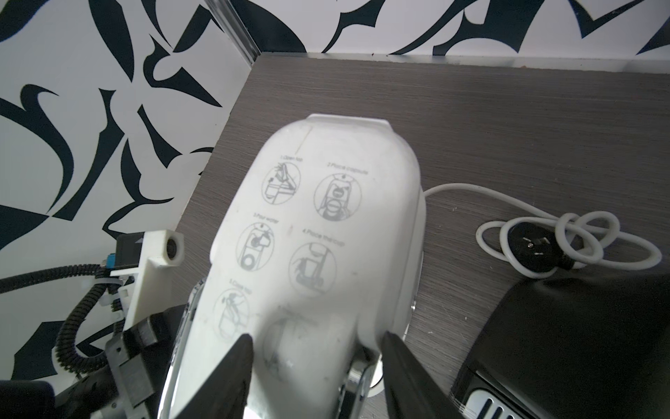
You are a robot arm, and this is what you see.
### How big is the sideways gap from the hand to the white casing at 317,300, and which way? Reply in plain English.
The TCP must translate sideways to align with the white casing at 317,300, by 0.003 metres to the left.

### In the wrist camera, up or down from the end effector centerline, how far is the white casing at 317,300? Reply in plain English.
In the end effector frame, the vertical misalignment between the approach axis and the white casing at 317,300 is 0.014 metres up.

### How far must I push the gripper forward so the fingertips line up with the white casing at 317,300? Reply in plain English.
Along the gripper's pointing direction, the white casing at 317,300 lies ahead of the fingertips by 0.008 metres.

